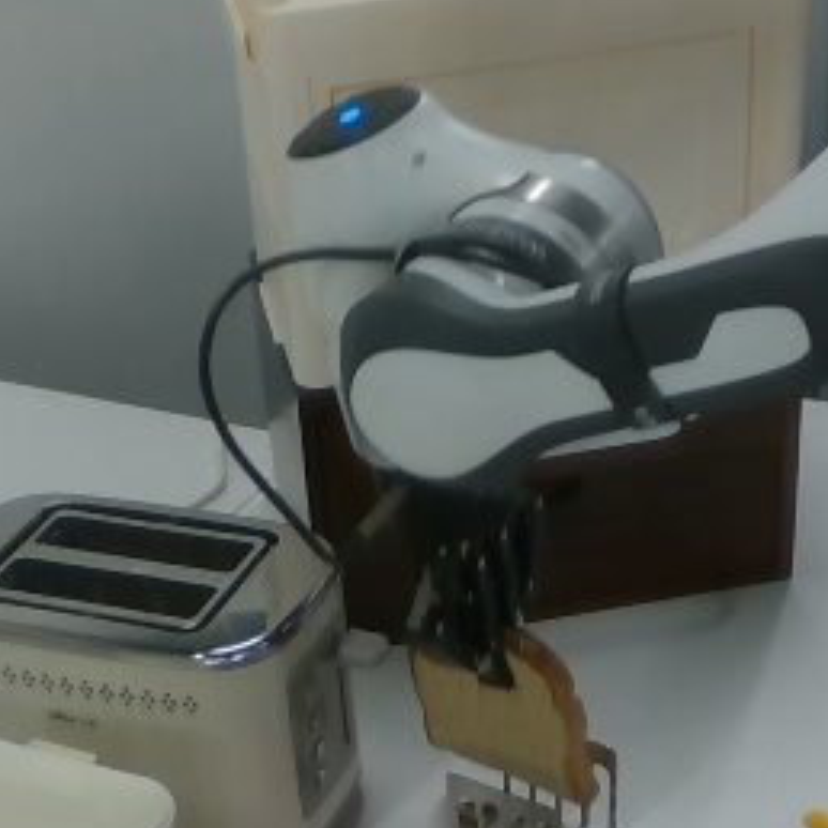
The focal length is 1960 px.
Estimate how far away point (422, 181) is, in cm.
89.3
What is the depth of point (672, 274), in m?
0.759
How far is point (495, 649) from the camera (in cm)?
109.1
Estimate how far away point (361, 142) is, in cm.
88.7
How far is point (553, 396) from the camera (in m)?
0.801
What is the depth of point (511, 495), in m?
1.025
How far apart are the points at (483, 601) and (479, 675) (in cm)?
6.2
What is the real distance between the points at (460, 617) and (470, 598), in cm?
2.5
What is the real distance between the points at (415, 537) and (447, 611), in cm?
7.2
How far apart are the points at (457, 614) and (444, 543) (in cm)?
7.1
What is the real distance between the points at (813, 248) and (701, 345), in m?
0.058
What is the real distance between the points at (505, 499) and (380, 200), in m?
0.193
